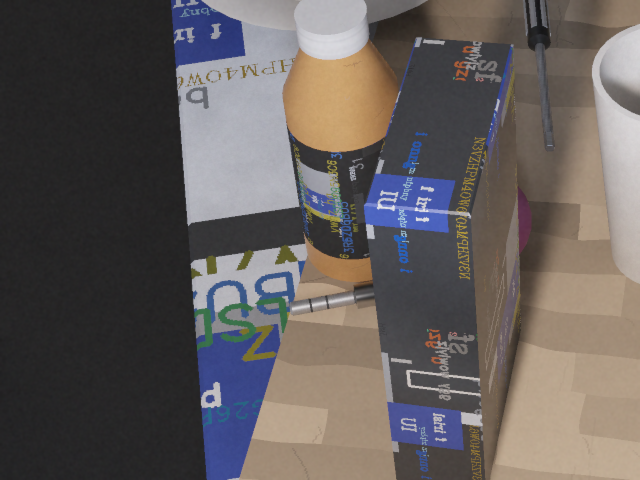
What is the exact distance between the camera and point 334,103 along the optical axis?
2.297 ft

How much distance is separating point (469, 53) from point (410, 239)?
0.276ft

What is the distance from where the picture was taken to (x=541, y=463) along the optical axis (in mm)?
691

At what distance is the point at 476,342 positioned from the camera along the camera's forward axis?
614 millimetres

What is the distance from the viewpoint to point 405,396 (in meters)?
0.647

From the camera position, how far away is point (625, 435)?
69.7 cm

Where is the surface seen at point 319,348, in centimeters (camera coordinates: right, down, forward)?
(0.0, 4.8, 74.7)

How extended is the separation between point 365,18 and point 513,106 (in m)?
0.081

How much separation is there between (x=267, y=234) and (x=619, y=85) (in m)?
0.184

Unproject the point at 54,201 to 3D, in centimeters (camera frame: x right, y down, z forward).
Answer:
(-34.3, -5.0, 217.8)

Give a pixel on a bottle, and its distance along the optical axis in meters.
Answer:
(336, 130), 0.705 meters

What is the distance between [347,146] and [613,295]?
141 millimetres

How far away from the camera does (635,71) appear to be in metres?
0.724

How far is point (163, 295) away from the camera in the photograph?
2.043 m

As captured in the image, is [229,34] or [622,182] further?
[229,34]

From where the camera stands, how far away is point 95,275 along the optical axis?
207.8cm

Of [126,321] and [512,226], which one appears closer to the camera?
[512,226]

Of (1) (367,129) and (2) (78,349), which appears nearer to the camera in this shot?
(1) (367,129)
